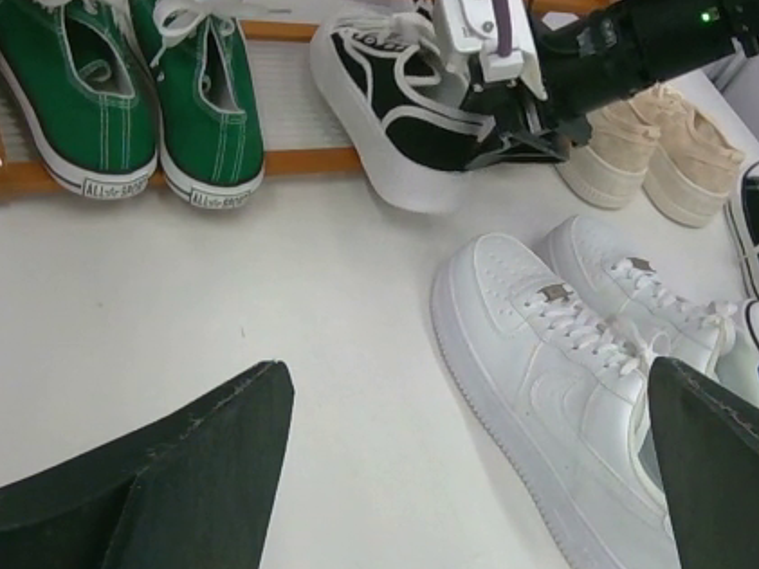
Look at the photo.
> If a vertical line is drawn on the image halfway between the white sneaker at 588,251 and the black-and-white sneaker at 375,65, is the white sneaker at 588,251 to its right or left?
right
> If the photo is trimmed a little at a time from the bottom, which of the shoe at 545,375 or the white sneaker at 588,251 gets cut off first?
the shoe
> If you stuck a marker halfway between the black-and-white sneaker at 375,65 and the white sneaker at 588,251, which side of the marker would the white sneaker at 588,251 be on, right or left?
right
> Nudging the shoe at 545,375 sideways with fingers on its right side in the camera's view: away from the gripper or toward the gripper?
toward the gripper
> With pixel rows counted downward from the top edge, which has the larger row number, the white sneaker at 588,251 or the shoe at 545,375?
the shoe
